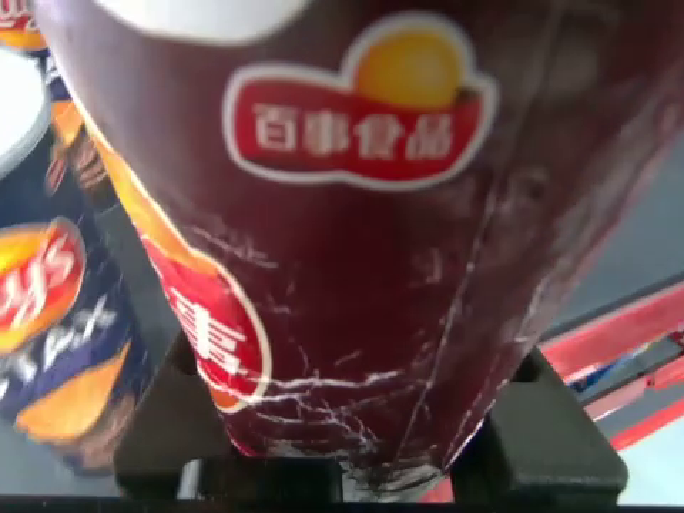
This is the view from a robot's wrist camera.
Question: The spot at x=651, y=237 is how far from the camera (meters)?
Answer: 0.436 meters

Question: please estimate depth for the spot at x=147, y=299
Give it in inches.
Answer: 11.5 inches

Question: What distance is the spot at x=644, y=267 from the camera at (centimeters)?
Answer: 40.9 centimeters

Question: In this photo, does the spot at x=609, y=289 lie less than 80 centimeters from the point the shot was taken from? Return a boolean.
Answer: true

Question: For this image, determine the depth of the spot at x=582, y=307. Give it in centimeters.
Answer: 36.3 centimeters

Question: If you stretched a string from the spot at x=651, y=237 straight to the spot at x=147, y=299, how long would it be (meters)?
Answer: 0.427 meters

